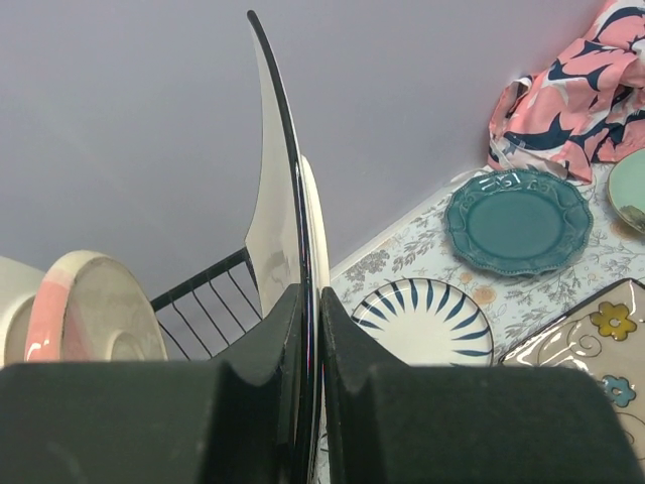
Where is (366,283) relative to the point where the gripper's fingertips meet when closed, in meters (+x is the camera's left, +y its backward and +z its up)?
(-0.085, -0.492, -0.044)

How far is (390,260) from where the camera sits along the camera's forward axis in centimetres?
65.1

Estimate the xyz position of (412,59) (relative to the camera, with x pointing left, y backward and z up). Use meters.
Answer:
(-0.132, -0.529, 0.250)

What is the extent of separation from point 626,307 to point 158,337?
552 millimetres

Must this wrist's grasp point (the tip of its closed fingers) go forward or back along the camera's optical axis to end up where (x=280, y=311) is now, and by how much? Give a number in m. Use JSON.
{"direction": "back", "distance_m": 0.035}

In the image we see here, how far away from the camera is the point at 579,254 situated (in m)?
0.56

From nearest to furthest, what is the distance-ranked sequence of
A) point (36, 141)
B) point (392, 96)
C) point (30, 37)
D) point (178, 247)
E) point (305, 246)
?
point (305, 246), point (30, 37), point (36, 141), point (178, 247), point (392, 96)

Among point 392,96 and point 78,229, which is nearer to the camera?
point 78,229

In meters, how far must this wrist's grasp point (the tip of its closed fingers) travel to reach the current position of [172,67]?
0.34

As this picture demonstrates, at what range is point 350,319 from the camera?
10.7 centimetres

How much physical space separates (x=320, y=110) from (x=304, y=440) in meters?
0.46

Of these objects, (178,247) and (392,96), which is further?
(392,96)

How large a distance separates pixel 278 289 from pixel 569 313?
0.47 meters

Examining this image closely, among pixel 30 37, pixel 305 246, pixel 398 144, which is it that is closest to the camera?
pixel 305 246

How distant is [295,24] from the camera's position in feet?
1.39

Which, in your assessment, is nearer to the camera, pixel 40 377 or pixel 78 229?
pixel 40 377

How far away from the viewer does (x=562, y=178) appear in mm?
622

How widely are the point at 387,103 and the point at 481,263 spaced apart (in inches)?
10.47

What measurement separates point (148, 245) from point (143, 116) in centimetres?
16.1

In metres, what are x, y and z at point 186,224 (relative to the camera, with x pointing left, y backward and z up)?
(0.161, -0.500, 0.027)

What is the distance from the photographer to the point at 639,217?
21.60 inches

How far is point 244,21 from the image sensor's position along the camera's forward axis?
0.40 meters

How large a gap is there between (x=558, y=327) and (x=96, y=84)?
58.8 centimetres

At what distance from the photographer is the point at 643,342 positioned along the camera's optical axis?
0.47 m

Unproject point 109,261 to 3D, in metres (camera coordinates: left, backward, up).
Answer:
(0.165, -0.316, -0.013)

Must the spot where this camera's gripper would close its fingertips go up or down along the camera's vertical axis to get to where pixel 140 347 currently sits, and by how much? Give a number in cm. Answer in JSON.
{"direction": "down", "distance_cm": 6.8}

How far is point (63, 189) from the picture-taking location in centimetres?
40.2
